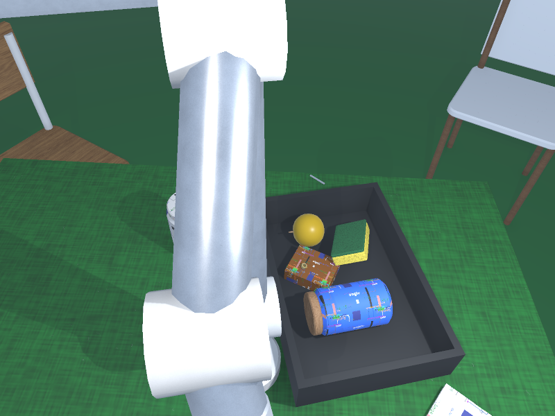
> Which is nearest the camera out of the box near column 314, row 270 and the surface at column 71, row 380?
surface at column 71, row 380
> Please tell me the depth of the sponge near column 350, row 243 as seen from the camera. Give it in centimetres. Leave out the unit.
82.8
> If you measured from the camera, how much farther would the surface at column 287, row 281 be than the surface at column 356, row 402 in centimetres? Leave out the unit.
14.4
> Does the jar near column 347, row 307 fall at a range of less than 100 centimeters from the camera?
yes
> Along the viewing direction, how far away is the surface at column 31, row 147 in centimetres? Leave out the unit.
157.3
